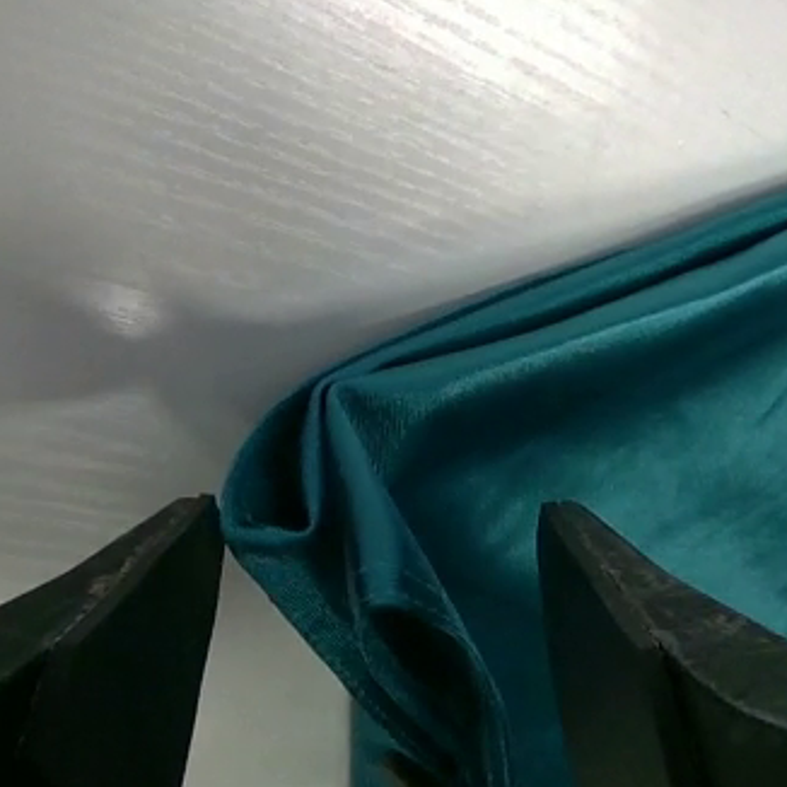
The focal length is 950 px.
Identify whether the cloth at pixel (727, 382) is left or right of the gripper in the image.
Right.

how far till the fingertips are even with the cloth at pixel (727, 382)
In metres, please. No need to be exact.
0.07 metres.

